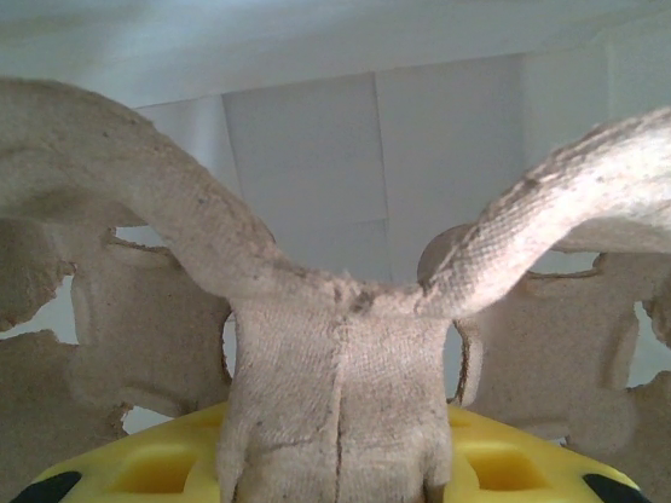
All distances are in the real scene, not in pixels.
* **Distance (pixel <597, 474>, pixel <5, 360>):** 4.3 in
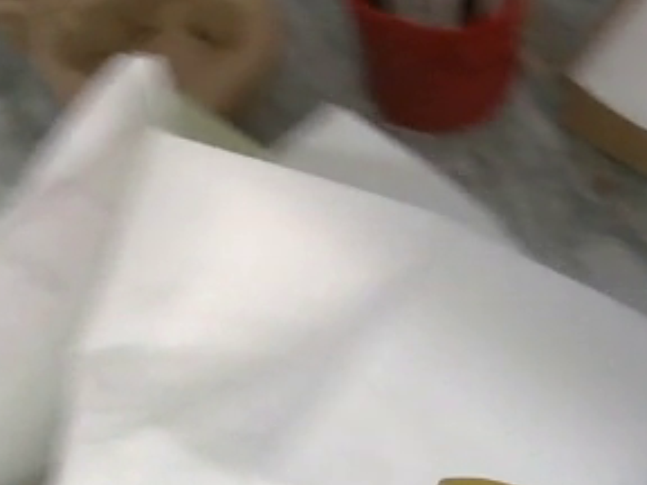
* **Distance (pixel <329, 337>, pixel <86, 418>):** 3.5 in
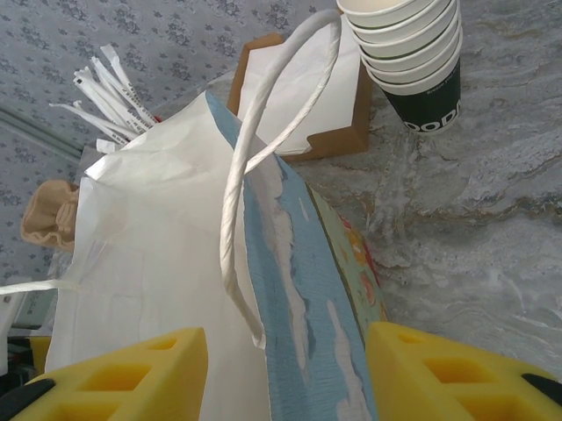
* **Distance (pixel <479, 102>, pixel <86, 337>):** 17.0 in
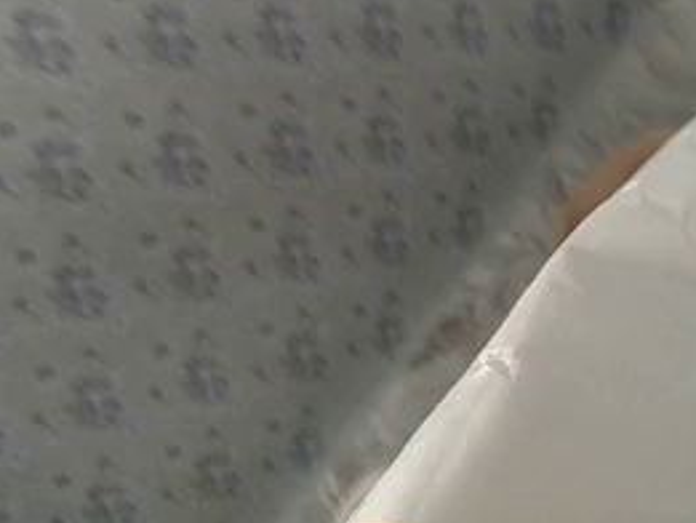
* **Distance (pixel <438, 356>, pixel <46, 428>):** 11.4 in
